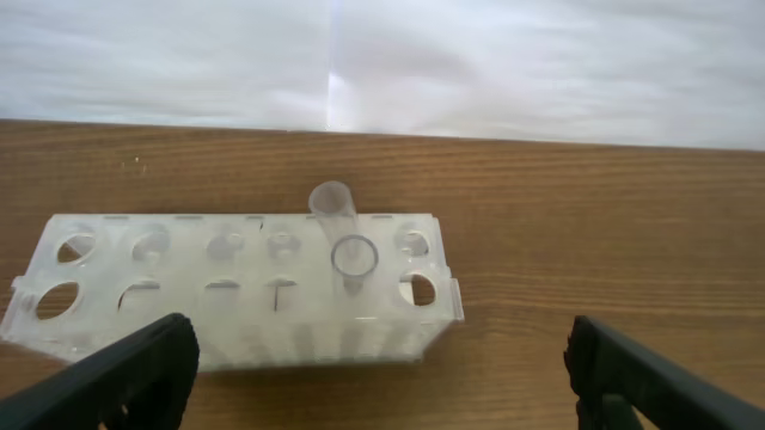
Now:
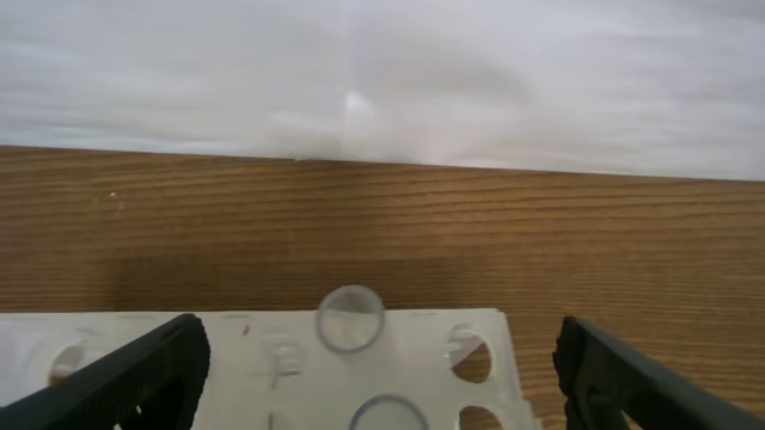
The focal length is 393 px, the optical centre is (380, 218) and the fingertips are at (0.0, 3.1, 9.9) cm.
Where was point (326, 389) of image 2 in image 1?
[313, 261]
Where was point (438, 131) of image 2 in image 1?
[403, 106]
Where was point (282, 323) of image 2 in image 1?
[285, 221]
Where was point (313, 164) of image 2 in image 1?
[302, 134]
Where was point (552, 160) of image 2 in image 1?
[498, 130]
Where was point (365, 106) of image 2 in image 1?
[343, 86]
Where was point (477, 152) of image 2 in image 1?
[435, 123]
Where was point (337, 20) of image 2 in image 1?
[319, 17]
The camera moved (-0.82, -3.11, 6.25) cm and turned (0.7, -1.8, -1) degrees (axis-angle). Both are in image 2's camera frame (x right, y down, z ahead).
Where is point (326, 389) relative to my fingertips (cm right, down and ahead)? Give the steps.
Match in image 1: (313, 261)
Lens distortion: small
Corrected for the turn = (313, 261) rotated by (-0.7, 1.8, 1) degrees = (325, 265)
Disparity in y = 265 - 389 = -124 px
Pixels from centre = 265 - 218 = 47 px
Depth = (focal length * move down - pixels from centre * move ahead) / disparity = (393 * (-3.11) - 47 * 6.25) / (-124) = (-1222.23 - 293.75) / (-124) = -1515.98 / (-124) = 12.2 cm
Right of the camera = (x - centre x) * depth / focal length = (326 - 380) * 12.2 / 393 = -1.7 cm
Down from the camera = (y - centre y) * depth / focal length = (389 - 218) * 12.2 / 393 = 5.3 cm
Offset = (right, down, depth) - fingertips = (-1.7, 5.3, 12.2) - (0.0, 3.1, 9.9) = (-1.7, 2.2, 2.3) cm
Between the fingers? no
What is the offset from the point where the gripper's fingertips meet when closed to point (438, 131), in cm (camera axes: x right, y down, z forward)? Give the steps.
Match in image 1: (403, 106)
Lens distortion: small
Corrected for the turn = (403, 106) rotated by (-0.7, 1.8, 1) degrees = (417, 111)
Disparity in x = 417 - 438 = -21 px
Pixels from centre = 417 - 380 = 37 px
Depth = (focal length * move right - pixels from centre * move ahead) / disparity = (393 * (-0.82) - 37 * 6.25) / (-21) = (-322.26 - 231.25) / (-21) = -553.51 / (-21) = 26.4 cm
Right of the camera = (x - centre x) * depth / focal length = (438 - 380) * 26.4 / 393 = 3.9 cm
Down from the camera = (y - centre y) * depth / focal length = (131 - 218) * 26.4 / 393 = -5.8 cm
Offset = (right, down, depth) - fingertips = (3.9, -5.8, 26.4) - (0.0, 3.1, 9.9) = (3.9, -8.9, 16.5) cm
Between the fingers? no
